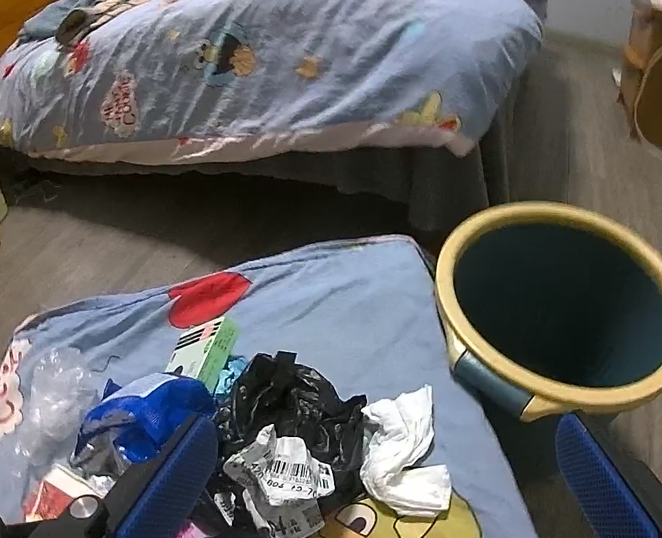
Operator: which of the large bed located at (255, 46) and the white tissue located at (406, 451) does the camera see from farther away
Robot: The farther one is the large bed.
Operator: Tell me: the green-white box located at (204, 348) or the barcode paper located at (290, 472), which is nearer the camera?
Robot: Pretty sure it's the barcode paper.
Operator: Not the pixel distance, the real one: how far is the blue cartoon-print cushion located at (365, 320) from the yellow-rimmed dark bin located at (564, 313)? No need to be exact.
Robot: About 29 cm, straight-line.
